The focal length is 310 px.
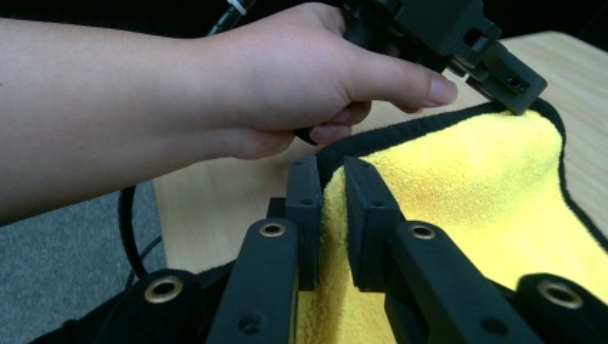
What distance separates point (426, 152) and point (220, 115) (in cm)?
11.0

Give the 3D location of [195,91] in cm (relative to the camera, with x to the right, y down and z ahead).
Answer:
(-5.1, -3.9, 14.7)

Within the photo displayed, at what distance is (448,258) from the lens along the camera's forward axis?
0.205 feet

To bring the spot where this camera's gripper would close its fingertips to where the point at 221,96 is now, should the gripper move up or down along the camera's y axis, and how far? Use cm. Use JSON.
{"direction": "up", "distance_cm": 4.5}

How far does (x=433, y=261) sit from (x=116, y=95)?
0.144 meters

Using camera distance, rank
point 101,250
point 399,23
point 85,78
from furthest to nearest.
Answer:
point 101,250 → point 399,23 → point 85,78

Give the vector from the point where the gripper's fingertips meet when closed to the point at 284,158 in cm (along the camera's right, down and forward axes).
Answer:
(-2.4, -2.0, 15.1)

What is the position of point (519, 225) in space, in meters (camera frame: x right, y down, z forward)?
(0.141, 0.034, 0.201)

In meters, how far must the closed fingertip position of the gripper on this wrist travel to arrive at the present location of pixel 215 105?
0.078

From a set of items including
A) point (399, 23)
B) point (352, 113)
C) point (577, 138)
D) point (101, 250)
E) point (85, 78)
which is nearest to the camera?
point (85, 78)

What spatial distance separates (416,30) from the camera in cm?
16.6

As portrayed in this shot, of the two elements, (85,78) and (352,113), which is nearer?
(85,78)

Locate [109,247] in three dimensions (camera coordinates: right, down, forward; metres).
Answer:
(-0.614, 0.237, 0.982)

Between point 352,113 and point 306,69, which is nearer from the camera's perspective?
point 306,69

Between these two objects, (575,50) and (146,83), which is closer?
(146,83)

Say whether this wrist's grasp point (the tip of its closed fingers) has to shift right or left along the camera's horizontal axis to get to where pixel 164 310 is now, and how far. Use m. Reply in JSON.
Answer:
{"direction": "left", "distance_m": 0.033}

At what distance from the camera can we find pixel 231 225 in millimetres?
217

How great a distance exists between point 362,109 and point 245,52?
0.083 metres

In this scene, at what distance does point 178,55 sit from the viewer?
14.7cm

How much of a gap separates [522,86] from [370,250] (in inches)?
6.68

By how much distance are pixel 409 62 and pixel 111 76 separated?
153mm

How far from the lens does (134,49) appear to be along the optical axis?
14.3cm

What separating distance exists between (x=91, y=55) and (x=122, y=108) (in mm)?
26

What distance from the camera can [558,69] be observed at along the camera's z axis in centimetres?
39.3

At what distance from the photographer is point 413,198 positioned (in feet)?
0.548

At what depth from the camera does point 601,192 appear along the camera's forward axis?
25.7cm

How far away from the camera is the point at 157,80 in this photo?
143mm
